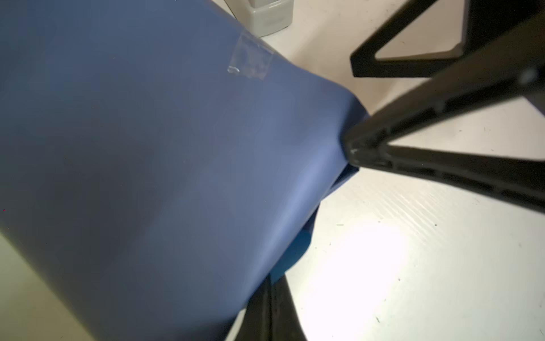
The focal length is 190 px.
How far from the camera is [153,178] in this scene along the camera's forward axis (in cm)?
8.2

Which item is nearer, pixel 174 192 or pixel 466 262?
pixel 174 192

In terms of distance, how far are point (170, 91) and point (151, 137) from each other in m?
0.022

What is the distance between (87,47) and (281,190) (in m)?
0.114

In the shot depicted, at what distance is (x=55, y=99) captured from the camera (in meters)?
0.090

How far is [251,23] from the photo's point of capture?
177 mm

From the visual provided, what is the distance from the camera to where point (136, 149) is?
85 millimetres

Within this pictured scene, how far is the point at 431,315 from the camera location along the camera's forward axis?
0.468 feet

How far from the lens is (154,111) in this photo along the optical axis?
0.087m

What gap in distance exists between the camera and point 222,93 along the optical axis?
0.289ft

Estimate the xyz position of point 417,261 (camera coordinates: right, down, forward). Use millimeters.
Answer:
(116, 69, 151)

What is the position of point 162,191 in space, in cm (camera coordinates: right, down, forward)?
(-4.6, 0.9, 8.0)

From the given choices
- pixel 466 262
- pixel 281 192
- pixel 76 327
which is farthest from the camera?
pixel 466 262

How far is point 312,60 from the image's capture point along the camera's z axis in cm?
18.8

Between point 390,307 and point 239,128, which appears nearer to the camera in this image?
point 239,128

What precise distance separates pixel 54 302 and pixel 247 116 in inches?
7.07

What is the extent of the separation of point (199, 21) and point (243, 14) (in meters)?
0.110
